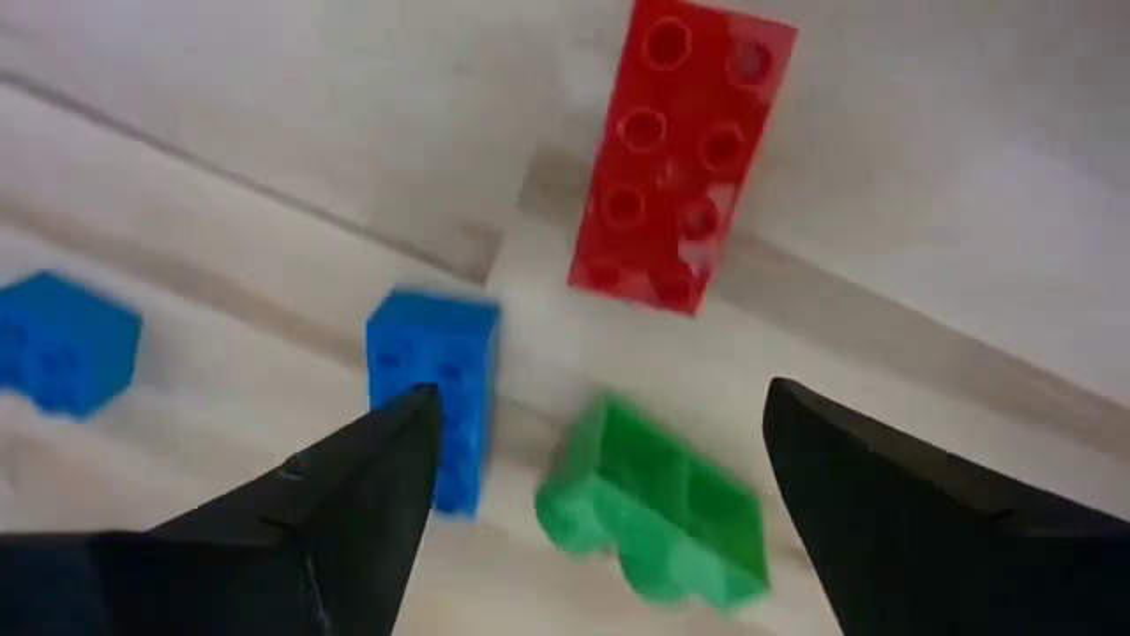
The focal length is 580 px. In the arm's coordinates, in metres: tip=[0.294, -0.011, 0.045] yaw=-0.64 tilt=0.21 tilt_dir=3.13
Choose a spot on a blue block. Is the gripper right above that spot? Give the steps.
Blue block: pixel (463, 363)
Spot straight below the gripper: (636, 290)
Error right in the picture ≈ -0.043 m
Error up in the picture ≈ -0.014 m
Picture right, in the arm's axes = (cos(yaw), sin(yaw)) = (cos(-0.64), sin(-0.64)) = (0.802, -0.597)
Picture up, in the arm's axes = (-sin(yaw), cos(yaw)) = (0.597, 0.802)
Move = error right × picture right + error up × picture up = -0.043 × (0.802, -0.597) + (-0.014) × (0.597, 0.802) = (-0.043, 0.014) m
New position = tip + move = (0.294, -0.011) + (-0.043, 0.014) = (0.251, 0.003) m
Distance to move = √((-0.043)² + 0.014²) = 0.045 m
Lined up (within 0.02 m)? 0.045 ≥ 0.02, so no
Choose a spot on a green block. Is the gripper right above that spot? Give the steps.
Green block: pixel (659, 504)
Spot straight below the gripper: (636, 290)
Error right in the picture ≈ 0.011 m
Error up in the picture ≈ -0.049 m
Picture right, in the arm's axes = (cos(yaw), sin(yaw)) = (cos(-0.64), sin(-0.64)) = (0.802, -0.597)
Picture up, in the arm's axes = (-sin(yaw), cos(yaw)) = (0.597, 0.802)
Move = error right × picture right + error up × picture up = 0.011 × (0.802, -0.597) + (-0.049) × (0.597, 0.802) = (-0.020, -0.046) m
New position = tip + move = (0.294, -0.011) + (-0.020, -0.046) = (0.274, -0.057) m
Distance to move = √((-0.020)² + (-0.046)²) = 0.050 m
Lined up (within 0.02 m)? 0.050 ≥ 0.02, so no
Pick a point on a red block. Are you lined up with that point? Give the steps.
Red block: pixel (680, 159)
Spot straight below the gripper: (636, 290)
Error right in the picture ≈ 0.007 m
Error up in the picture ≈ 0.040 m
Picture right, in the arm's axes = (cos(yaw), sin(yaw)) = (cos(-0.64), sin(-0.64)) = (0.802, -0.597)
Picture up, in the arm's axes = (-sin(yaw), cos(yaw)) = (0.597, 0.802)
Move = error right × picture right + error up × picture up = 0.007 × (0.802, -0.597) + 0.040 × (0.597, 0.802) = (0.029, 0.028) m
New position = tip + move = (0.294, -0.011) + (0.029, 0.028) = (0.323, 0.017) m
Distance to move = √(0.029² + 0.028²) = 0.040 m
Lined up (within 0.02 m)? 0.040 ≥ 0.02, so no
